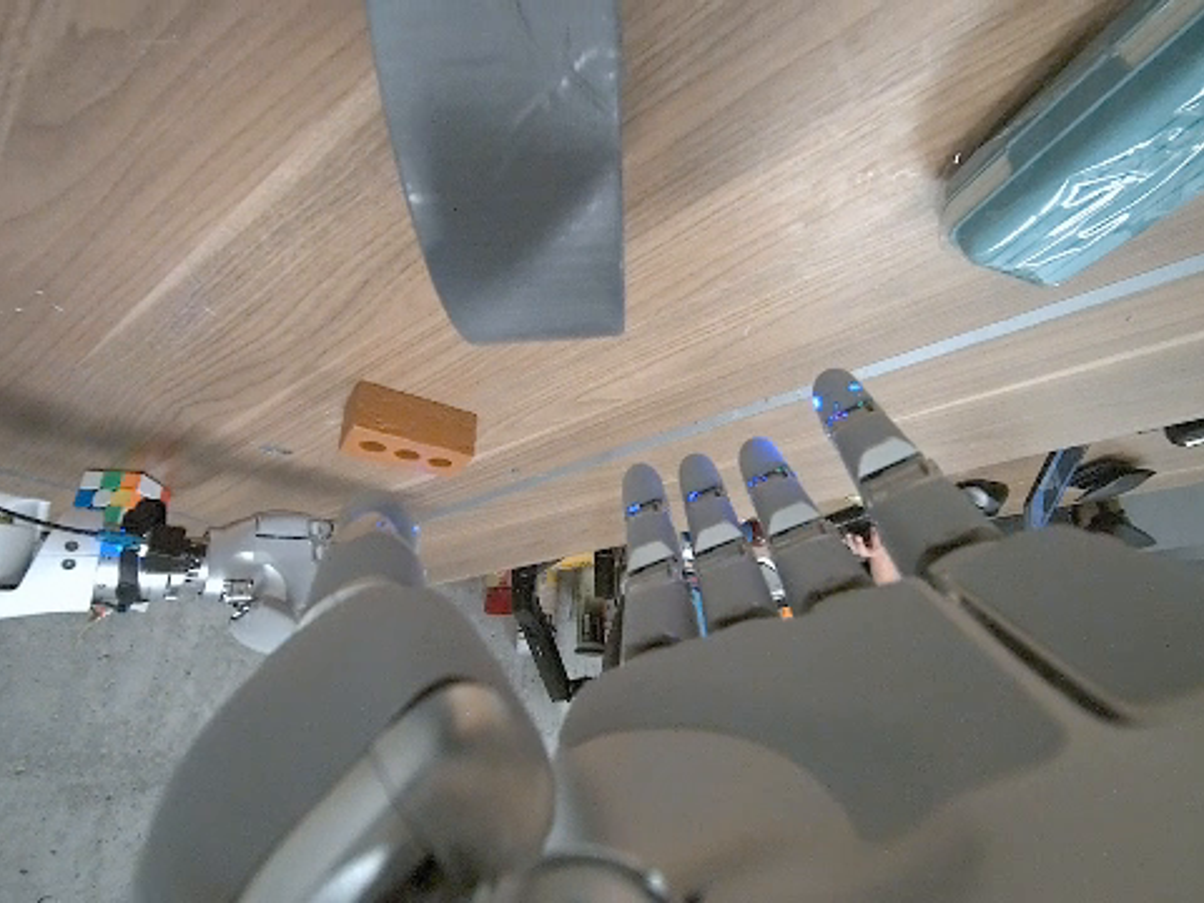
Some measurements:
The block seen at (x=407, y=430) is approximately 59 mm in width.
As the crow flies, the soap box seen at (x=1137, y=131) to the tape seen at (x=505, y=151) is 249 mm.
Measured along its longest side, the block seen at (x=407, y=430) is about 103 mm.
